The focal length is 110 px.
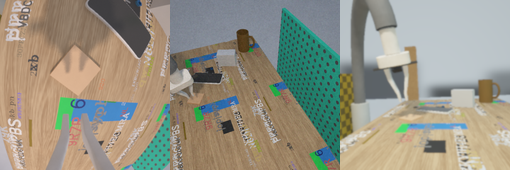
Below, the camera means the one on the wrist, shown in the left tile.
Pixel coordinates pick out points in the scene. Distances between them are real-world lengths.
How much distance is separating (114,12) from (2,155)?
1.651 meters

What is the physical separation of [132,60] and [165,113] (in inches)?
12.23

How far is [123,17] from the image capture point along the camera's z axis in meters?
0.156

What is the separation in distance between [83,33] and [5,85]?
15.2 cm

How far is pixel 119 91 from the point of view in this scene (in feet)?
0.691

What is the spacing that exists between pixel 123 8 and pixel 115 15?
2.9 centimetres

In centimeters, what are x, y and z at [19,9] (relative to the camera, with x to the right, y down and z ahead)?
(-9.1, -11.6, 10.9)

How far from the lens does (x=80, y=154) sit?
246 mm

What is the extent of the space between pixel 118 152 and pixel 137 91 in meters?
0.226

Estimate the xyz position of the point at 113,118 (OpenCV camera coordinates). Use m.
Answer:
(0.066, 0.074, 0.230)

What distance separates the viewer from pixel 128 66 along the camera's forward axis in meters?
0.199

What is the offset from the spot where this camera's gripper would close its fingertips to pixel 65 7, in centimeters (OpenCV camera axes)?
(-1.4, -15.5, 2.0)

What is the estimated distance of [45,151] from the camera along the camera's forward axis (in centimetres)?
20.8

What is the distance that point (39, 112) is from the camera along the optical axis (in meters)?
0.171

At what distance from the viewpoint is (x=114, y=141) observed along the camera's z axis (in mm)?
268

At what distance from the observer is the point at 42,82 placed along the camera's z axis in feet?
0.516

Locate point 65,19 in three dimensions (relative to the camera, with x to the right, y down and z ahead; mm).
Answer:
(-25, -99, 137)

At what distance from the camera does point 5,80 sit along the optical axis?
5.33 inches

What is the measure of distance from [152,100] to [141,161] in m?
0.606
